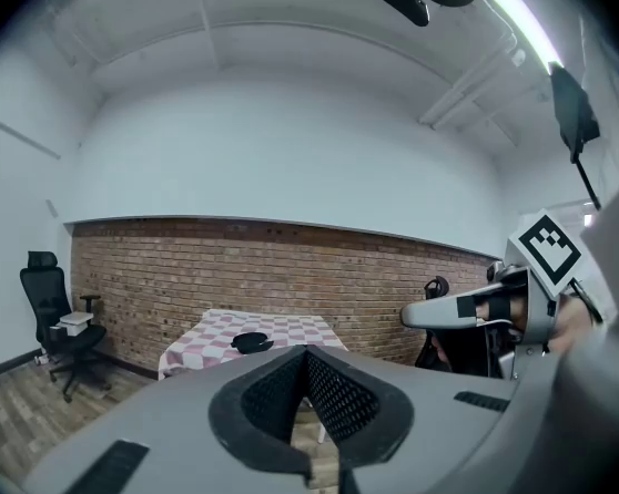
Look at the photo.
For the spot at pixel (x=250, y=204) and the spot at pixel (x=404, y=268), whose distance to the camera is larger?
the spot at pixel (x=404, y=268)
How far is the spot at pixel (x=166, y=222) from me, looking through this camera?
106.3 cm
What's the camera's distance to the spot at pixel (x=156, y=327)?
96.4 cm
